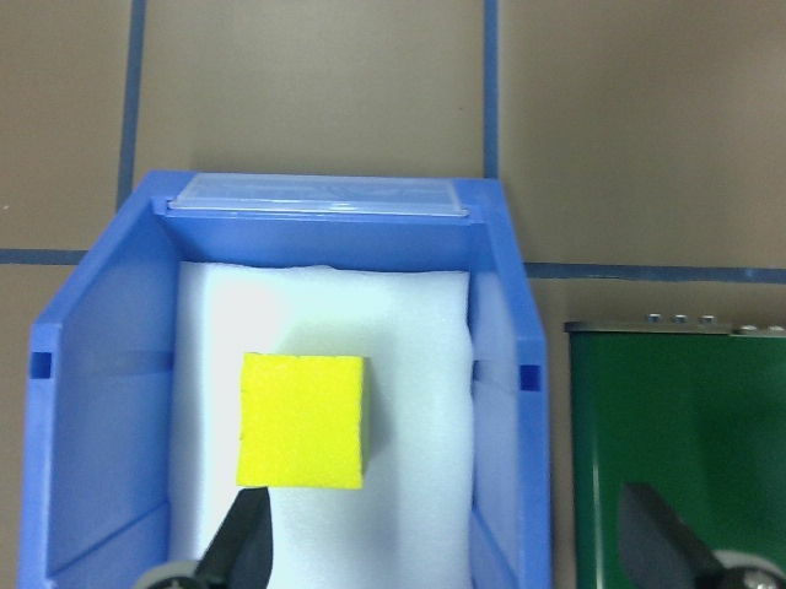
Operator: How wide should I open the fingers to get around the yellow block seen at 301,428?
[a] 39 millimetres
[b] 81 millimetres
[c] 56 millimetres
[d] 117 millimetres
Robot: c
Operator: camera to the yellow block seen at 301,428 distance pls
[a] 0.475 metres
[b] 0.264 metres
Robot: b
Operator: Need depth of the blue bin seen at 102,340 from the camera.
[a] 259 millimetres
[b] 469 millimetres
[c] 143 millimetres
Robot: a
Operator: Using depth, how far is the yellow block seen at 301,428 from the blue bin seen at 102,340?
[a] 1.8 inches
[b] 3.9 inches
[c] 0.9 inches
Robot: b
